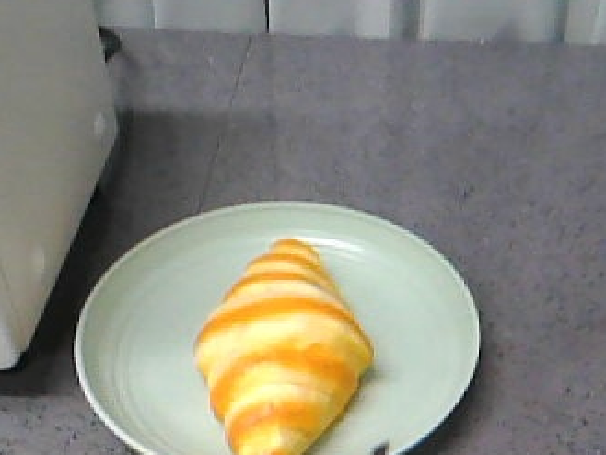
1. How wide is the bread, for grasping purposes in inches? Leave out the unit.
3.2
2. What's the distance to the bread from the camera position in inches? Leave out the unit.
15.9
